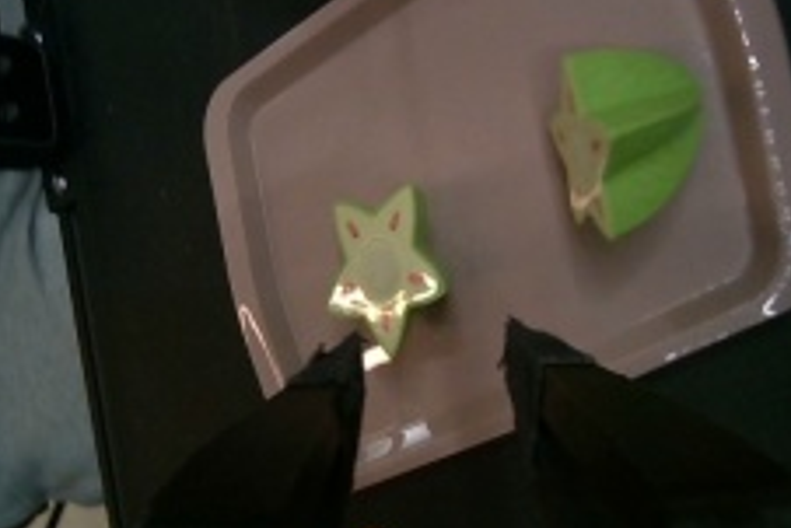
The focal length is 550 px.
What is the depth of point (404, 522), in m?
0.25
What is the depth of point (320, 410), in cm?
10.2
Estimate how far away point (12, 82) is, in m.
0.29
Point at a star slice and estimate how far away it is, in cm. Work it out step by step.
Position in the image: (386, 260)
Endpoints: (333, 292), (433, 262)
Size in the image = √((433 − 333)² + (292 − 262)²) = 104 px
Real size ≈ 4.2 cm
Depth = focal length × real size ÷ size in the image = 550 × 4.2 ÷ 104 = 22.2 cm
